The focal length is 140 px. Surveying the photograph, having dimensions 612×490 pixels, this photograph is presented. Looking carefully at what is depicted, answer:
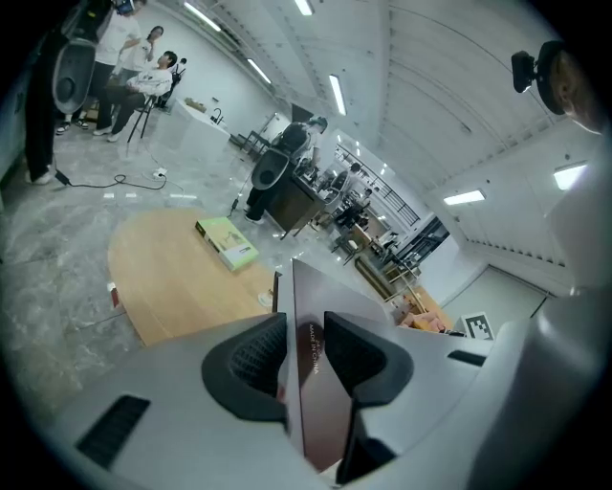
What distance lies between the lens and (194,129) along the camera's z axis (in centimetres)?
160.4

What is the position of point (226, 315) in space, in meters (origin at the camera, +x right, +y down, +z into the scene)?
(-0.235, 0.221, 0.374)

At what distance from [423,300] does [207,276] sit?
477.0 centimetres

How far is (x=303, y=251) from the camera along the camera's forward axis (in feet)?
7.52

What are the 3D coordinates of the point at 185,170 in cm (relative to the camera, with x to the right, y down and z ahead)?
(-158.5, -94.0, 147.4)

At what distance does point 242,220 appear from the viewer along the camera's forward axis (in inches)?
65.42

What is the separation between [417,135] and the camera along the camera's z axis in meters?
2.06

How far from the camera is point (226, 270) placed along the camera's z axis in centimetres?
48.6

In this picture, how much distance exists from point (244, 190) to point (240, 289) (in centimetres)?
229.1

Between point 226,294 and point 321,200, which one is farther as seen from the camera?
point 321,200

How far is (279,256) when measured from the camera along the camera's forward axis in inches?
67.64

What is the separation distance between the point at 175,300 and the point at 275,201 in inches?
71.73

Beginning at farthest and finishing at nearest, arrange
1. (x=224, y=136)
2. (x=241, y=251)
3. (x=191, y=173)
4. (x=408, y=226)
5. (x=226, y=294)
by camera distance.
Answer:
(x=408, y=226)
(x=224, y=136)
(x=191, y=173)
(x=241, y=251)
(x=226, y=294)

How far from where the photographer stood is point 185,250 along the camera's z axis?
16.44 inches

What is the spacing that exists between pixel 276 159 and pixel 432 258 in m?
5.90

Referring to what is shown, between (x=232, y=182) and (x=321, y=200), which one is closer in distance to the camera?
(x=321, y=200)

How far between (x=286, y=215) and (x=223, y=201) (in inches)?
33.23

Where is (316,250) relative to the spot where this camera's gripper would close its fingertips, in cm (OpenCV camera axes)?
(22.5, 11.1, 261.1)

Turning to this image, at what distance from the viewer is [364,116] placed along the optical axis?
2.67 meters

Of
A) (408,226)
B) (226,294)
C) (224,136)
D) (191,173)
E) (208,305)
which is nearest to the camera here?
(208,305)

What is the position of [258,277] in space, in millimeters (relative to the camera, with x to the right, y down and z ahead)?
(-192, 148, 576)

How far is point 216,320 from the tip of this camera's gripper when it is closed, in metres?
0.39

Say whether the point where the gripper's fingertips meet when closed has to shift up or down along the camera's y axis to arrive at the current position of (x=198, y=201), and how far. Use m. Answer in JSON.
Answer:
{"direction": "up", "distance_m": 0.484}

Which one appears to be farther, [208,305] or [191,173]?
[191,173]

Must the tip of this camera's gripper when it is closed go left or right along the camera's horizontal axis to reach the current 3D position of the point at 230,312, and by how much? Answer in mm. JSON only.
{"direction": "left", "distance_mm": 235}

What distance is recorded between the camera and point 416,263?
13.147ft

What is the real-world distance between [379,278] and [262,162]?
405.1 cm
